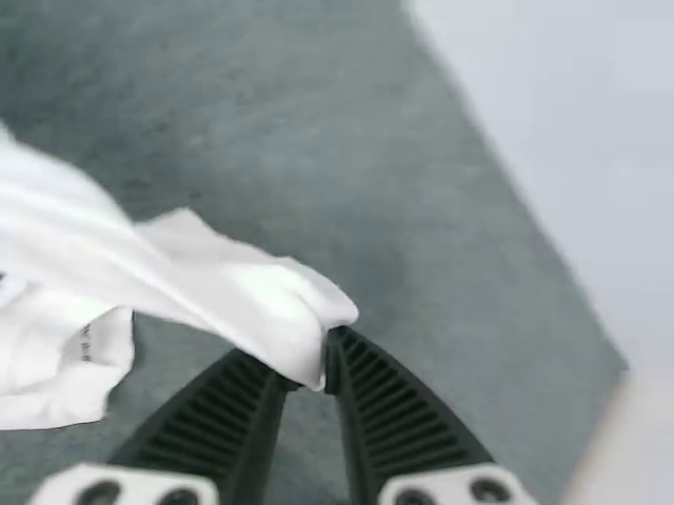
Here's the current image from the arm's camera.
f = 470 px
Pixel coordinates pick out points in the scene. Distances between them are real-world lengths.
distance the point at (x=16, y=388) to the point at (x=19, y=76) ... 15.6 cm
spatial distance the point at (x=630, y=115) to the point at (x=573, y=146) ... 4.8 cm
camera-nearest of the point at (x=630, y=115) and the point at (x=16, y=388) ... The point at (x=16, y=388)
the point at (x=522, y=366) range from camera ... 44.9 cm
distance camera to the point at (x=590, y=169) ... 38.5 cm
